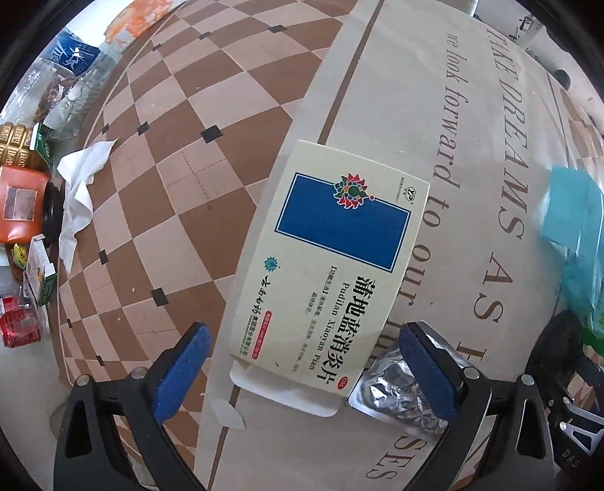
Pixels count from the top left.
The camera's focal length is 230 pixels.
Query: how wide would u say the cream medicine box is
(in inches) Format: JSON
Result: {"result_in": 2.5}
Query: How far off is the cream medicine box from whoever took this picture? (in inches) Format: JSON
Result: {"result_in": 3.7}
Query: Could you estimate how far the crumpled silver blister pack is from the camera? (in inches) Format: JSON
Result: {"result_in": 3.9}
Query: Along the viewing direction, how far away is the printed tablecloth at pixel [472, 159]? (in inches) Format: JSON
Result: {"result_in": 4.0}
